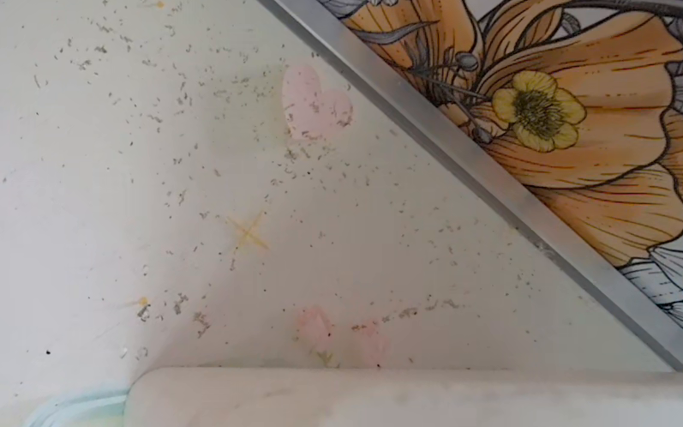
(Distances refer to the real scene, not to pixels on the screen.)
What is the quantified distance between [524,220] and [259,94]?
195 mm

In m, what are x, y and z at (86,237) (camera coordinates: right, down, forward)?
(-0.146, 0.013, 0.311)

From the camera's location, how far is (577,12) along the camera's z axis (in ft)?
1.081

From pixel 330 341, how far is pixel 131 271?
0.125 meters

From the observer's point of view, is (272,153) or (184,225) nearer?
(184,225)

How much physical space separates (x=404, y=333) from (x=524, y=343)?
0.276 feet

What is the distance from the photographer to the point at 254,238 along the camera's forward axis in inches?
13.64

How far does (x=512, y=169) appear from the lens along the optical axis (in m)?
0.423

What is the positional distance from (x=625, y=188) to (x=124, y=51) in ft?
1.045

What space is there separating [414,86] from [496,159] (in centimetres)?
7.3

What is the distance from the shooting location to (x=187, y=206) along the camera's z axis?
33.7cm

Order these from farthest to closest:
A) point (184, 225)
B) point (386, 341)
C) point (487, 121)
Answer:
point (487, 121), point (386, 341), point (184, 225)

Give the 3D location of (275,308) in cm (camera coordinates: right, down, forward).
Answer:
(-4.1, 5.4, 34.0)

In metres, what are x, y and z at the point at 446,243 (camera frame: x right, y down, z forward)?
(0.065, 0.021, 0.393)

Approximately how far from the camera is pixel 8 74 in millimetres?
321

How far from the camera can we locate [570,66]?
35.4 centimetres

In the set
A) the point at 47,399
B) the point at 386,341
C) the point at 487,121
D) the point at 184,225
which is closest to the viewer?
the point at 47,399

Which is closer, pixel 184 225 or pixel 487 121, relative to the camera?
pixel 184 225

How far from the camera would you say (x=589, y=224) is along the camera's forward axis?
428 millimetres

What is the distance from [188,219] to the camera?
0.335 meters

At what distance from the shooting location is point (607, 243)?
0.432 m

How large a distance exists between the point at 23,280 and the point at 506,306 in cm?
30.0

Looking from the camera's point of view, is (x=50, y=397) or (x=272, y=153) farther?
(x=272, y=153)
